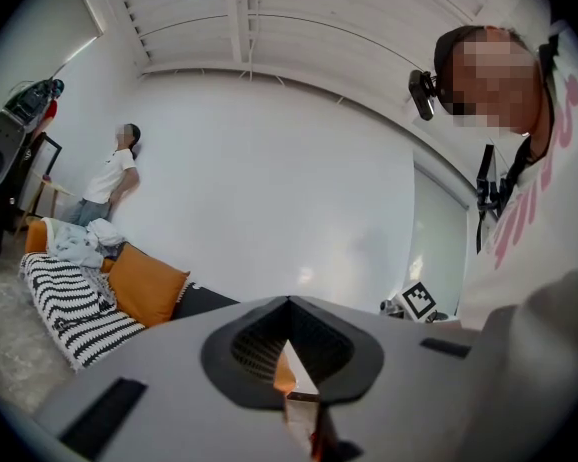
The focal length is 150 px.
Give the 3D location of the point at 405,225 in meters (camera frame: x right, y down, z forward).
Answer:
(0.942, -0.036, 1.048)

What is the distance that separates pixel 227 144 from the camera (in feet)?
3.262

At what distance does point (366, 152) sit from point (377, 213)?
0.552 metres

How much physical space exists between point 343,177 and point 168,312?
1.383 m

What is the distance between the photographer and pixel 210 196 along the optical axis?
3.014ft

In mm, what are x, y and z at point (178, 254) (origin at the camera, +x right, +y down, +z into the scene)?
(-701, 156, 831)

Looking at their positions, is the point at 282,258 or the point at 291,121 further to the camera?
the point at 291,121

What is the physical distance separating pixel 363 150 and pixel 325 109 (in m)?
0.547

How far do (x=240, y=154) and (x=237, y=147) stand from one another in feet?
0.240

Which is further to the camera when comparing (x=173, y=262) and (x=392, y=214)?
(x=392, y=214)

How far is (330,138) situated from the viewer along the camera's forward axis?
1102mm

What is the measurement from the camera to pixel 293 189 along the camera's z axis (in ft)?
3.245

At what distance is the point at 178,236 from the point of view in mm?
849

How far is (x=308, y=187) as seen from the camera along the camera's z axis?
39.48 inches

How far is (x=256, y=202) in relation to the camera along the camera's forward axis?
0.947 meters

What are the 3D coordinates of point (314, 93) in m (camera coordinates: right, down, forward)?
(0.266, -1.405, 1.197)

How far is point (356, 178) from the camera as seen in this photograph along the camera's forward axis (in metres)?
1.060

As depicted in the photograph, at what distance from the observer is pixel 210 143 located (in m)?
0.982

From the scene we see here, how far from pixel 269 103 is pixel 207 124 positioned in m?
0.586

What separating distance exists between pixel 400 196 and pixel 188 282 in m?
1.673
